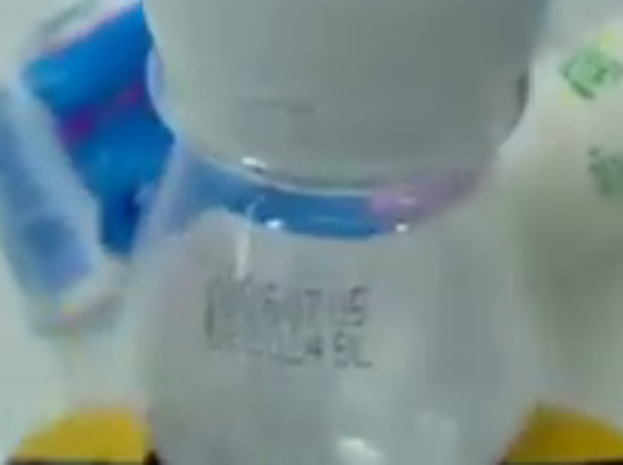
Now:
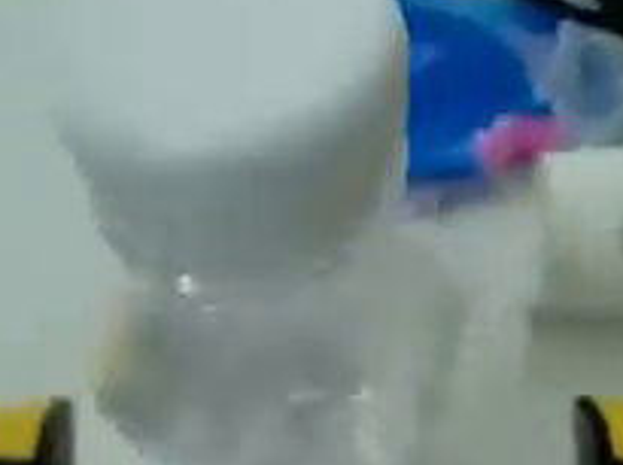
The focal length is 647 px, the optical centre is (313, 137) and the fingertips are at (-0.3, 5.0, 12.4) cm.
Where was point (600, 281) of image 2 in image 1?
[585, 235]
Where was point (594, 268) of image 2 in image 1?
[576, 226]
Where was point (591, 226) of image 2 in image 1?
[557, 189]
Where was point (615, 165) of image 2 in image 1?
[555, 99]
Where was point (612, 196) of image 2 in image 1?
[570, 141]
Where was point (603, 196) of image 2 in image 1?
[556, 147]
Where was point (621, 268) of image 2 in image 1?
[603, 212]
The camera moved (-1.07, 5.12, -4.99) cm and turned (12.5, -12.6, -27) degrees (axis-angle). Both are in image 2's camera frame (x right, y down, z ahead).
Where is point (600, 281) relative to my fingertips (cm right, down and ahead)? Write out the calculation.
Match in image 1: (585, 235)
Lens distortion: significant, but it mostly cancels in the depth
Without the rotation = (585, 235) rotated by (-12.5, 12.6, 27) degrees = (669, 584)
Disparity in y = 584 - 281 = 303 px
Pixels from centre = 584 - 137 = 447 px
Depth = (focal length * move down - pixels from centre * move ahead) / disparity = (647 * 5.12 - 447 * (-4.99)) / 303 = (3312.64 - (-2230.53)) / 303 = 5543.17 / 303 = 18.3 cm
Right of the camera: about 8.9 cm
Down from the camera: about 4.4 cm
From the fingertips = (right, down, depth) - fingertips = (8.9, 4.4, 18.3) - (-0.3, 5.0, 12.4) = (9.2, -0.6, 5.9) cm
Between the fingers? no
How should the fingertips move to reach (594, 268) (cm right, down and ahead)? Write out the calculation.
Match in image 1: (576, 226)
Lens distortion: significant, but it mostly cancels in the depth
Without the rotation = (576, 226) rotated by (-12.5, 12.6, 27) degrees = (663, 567)
Disparity in y = 567 - 268 = 299 px
Pixels from centre = 567 - 137 = 430 px
Depth = (focal length * move down - pixels from centre * move ahead) / disparity = (647 * 5.12 - 430 * (-4.99)) / 299 = (3312.64 - (-2145.7)) / 299 = 5458.34 / 299 = 18.3 cm
Right of the camera: about 8.6 cm
Down from the camera: about 4.0 cm
From the fingertips = (right, down, depth) - fingertips = (8.6, 4.0, 18.3) - (-0.3, 5.0, 12.4) = (8.9, -1.0, 5.9) cm
Between the fingers? no
